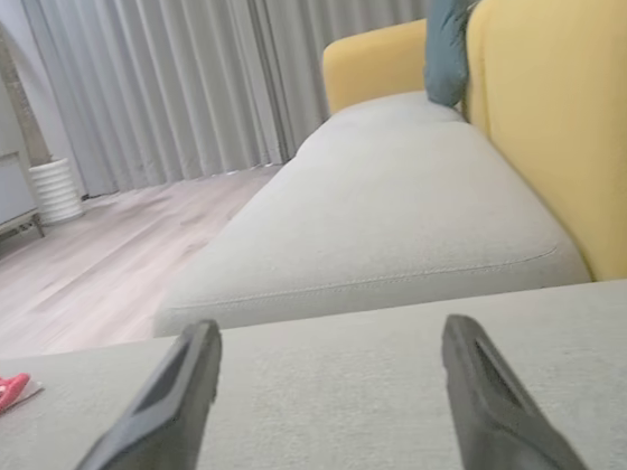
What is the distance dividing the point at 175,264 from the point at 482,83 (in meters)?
1.23

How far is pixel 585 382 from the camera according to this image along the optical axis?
301 mm

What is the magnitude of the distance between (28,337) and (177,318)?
1.23 meters

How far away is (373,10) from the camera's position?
360.8cm

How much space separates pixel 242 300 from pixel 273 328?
0.21 m

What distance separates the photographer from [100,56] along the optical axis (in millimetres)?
3971

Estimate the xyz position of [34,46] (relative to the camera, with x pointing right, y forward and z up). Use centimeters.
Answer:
(-195.3, 401.4, 131.1)

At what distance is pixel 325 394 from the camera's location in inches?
13.59

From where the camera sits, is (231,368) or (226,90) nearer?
(231,368)

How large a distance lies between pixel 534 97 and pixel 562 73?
0.18m

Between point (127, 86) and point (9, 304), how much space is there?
2.35m

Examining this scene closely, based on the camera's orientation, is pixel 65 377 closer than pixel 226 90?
Yes

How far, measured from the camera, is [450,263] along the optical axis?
2.099ft

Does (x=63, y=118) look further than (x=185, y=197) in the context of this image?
Yes

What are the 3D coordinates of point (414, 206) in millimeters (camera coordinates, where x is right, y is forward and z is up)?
(145, 796, 40)

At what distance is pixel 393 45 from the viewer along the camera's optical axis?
2.80 meters

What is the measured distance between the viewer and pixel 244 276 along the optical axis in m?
0.71

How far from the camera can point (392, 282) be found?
643mm

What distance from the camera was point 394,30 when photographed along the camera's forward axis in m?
2.87

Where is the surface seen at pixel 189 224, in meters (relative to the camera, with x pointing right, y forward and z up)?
(-0.602, 2.717, 0.047)

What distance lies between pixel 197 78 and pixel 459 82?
252.5 centimetres

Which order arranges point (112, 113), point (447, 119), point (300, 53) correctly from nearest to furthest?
point (447, 119) < point (300, 53) < point (112, 113)

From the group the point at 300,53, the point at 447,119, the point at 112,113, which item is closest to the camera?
the point at 447,119
